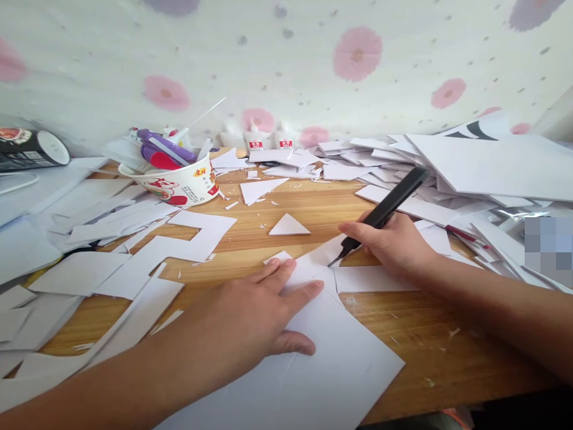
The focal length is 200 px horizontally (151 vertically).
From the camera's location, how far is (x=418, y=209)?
0.299m

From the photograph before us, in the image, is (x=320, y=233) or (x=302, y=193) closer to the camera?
(x=320, y=233)

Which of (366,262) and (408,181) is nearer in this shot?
(408,181)

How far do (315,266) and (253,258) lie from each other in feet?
0.275

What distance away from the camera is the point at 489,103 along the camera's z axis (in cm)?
43.4

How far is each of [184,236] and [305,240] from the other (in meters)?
0.177

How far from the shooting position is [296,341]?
17.0 centimetres

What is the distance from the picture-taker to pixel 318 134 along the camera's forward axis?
0.501 metres

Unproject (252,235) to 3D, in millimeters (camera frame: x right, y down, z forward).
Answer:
(-49, 41, 299)

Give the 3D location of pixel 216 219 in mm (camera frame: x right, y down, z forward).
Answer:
(-111, 9, 332)

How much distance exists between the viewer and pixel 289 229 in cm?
29.7

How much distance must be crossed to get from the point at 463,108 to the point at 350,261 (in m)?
0.606

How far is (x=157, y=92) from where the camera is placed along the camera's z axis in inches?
16.08

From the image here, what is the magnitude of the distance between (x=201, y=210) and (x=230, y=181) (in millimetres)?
113

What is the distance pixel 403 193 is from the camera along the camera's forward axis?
18.4 cm

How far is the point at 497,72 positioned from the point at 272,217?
646 mm

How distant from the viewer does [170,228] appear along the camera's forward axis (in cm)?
32.3

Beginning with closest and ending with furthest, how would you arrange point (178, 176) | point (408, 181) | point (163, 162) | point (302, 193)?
point (408, 181) → point (163, 162) → point (178, 176) → point (302, 193)

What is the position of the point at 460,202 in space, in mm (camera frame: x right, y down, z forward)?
(308, -30, 311)

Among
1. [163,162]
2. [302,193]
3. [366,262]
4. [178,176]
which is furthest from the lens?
[302,193]

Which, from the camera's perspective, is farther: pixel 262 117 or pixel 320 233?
pixel 262 117

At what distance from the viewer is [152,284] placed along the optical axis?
0.246 meters

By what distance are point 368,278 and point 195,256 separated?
224mm
